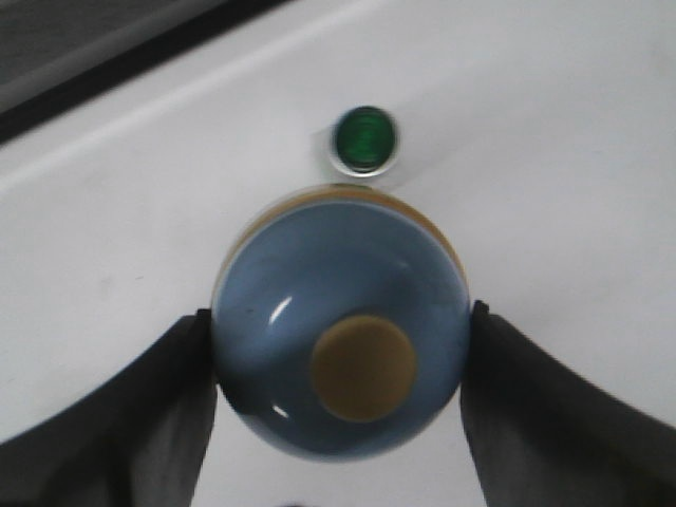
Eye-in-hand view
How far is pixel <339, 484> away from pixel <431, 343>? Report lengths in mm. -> It comes to 187 millimeters.
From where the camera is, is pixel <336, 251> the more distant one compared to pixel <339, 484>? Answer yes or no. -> No
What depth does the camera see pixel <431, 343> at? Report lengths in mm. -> 100 millimeters.
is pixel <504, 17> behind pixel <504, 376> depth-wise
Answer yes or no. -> Yes
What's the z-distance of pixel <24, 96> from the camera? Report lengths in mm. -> About 249 millimeters.
